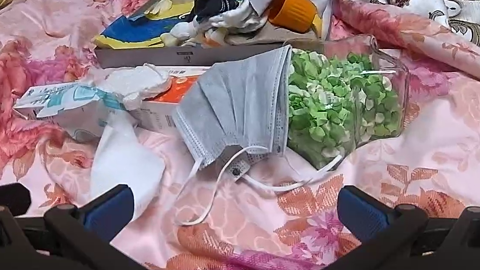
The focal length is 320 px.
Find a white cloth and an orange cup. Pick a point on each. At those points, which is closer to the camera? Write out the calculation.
White cloth: pixel (126, 161), depth ≈ 25.4 cm
Orange cup: pixel (291, 10), depth ≈ 32.8 cm
Depths: 25.4 < 32.8
Answer: white cloth
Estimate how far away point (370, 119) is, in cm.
25.4
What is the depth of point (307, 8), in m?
0.330
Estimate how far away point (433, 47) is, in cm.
28.2
